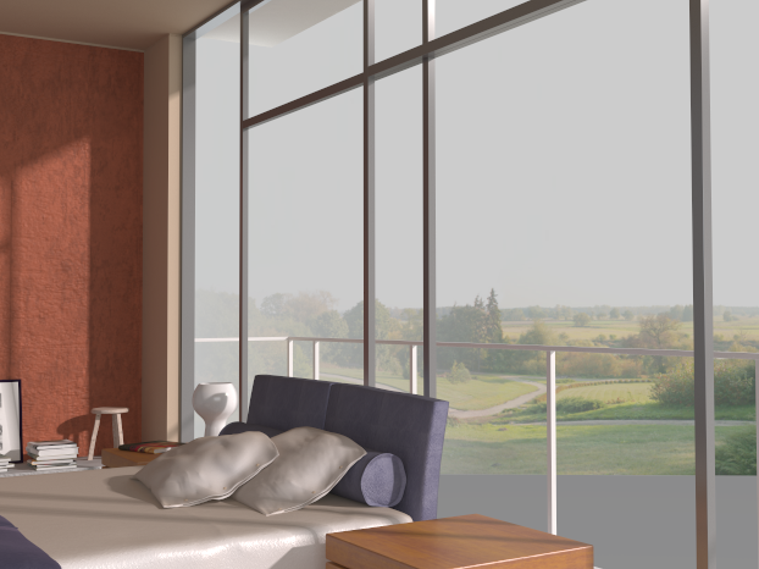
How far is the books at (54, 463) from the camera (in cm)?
702.7
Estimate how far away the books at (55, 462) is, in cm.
700.5
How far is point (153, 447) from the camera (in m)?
5.470
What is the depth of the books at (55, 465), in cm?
702.1
